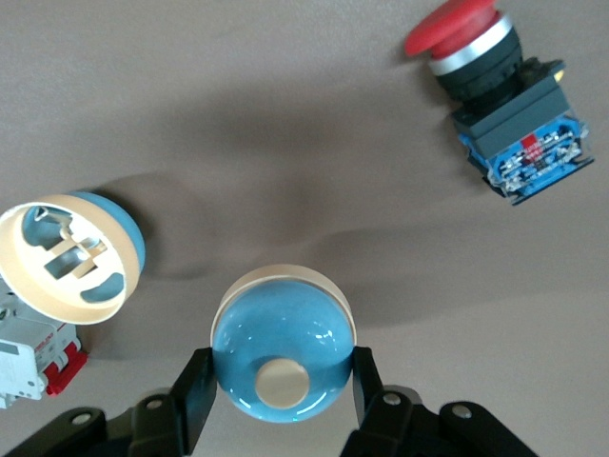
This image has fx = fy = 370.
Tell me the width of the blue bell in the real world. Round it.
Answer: 2 inches
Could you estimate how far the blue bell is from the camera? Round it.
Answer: 5 inches
